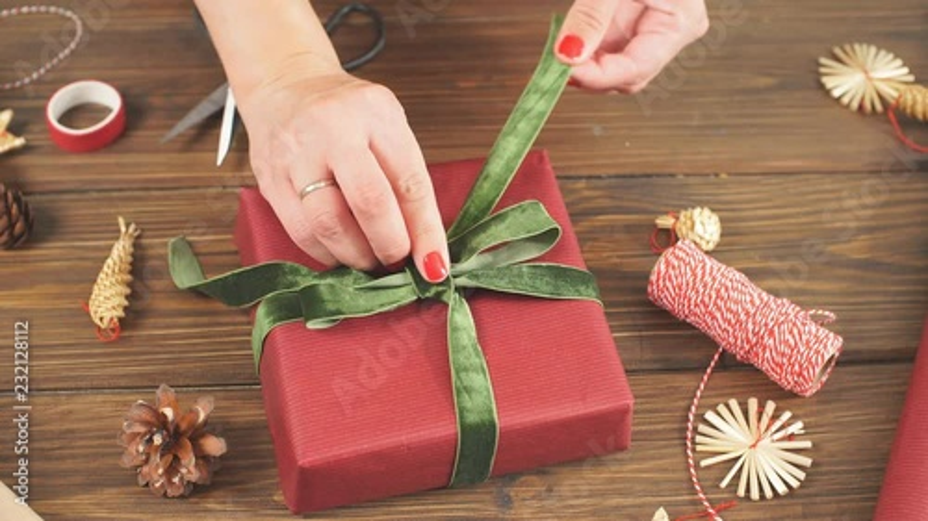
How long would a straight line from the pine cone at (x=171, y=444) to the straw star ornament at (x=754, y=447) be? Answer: My estimate is 302 millimetres.
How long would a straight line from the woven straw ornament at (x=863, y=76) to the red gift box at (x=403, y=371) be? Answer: My estimate is 374 millimetres.
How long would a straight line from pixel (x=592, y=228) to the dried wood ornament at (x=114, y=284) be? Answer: My estimate is 269 millimetres.
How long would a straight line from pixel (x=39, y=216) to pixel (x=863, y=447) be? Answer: My estimate is 466 millimetres.
